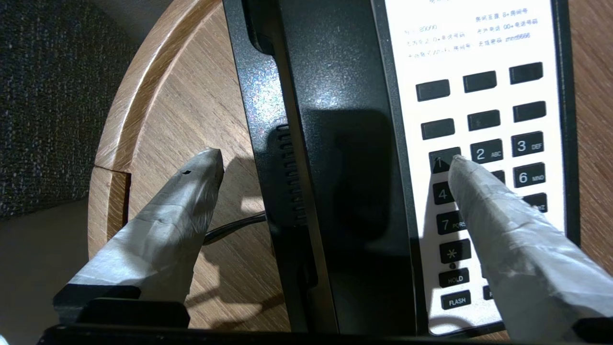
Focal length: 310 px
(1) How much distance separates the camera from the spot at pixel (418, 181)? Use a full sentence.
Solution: Seen from the camera, the spot at pixel (418, 181) lies at a depth of 0.143 m.
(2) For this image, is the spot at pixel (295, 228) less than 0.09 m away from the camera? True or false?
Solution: false
